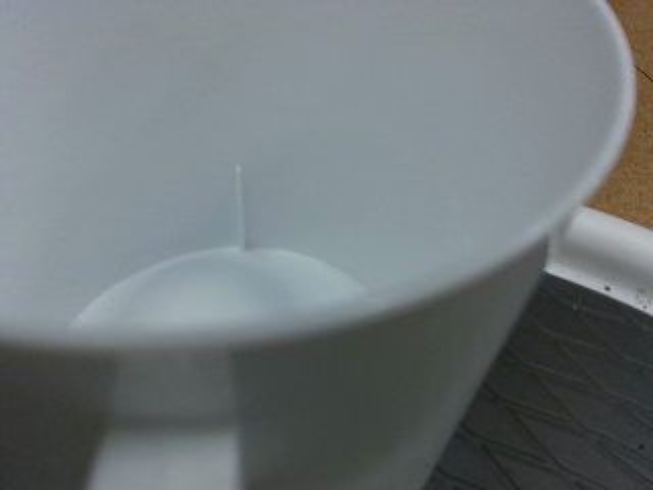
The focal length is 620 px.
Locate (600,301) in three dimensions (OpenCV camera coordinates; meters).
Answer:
(0.058, 0.013, 0.139)

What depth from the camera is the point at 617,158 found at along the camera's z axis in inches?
19.09

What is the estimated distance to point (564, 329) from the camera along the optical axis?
134 mm

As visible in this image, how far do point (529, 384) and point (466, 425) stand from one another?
0.017 metres

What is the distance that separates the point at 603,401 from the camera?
0.405 feet

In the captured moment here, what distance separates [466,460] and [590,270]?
0.055 metres

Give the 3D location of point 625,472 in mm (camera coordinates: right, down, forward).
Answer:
(52, 41, 114)

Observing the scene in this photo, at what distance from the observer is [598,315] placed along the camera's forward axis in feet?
0.449

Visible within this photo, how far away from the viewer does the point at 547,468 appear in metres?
0.113

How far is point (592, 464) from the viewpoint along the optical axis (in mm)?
114

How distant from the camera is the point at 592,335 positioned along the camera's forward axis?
0.133 meters

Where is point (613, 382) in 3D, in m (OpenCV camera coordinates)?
(0.055, 0.028, 0.126)

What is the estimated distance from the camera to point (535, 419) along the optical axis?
120 millimetres

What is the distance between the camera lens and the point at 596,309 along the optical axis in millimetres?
138

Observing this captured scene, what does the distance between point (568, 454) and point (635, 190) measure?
391 millimetres
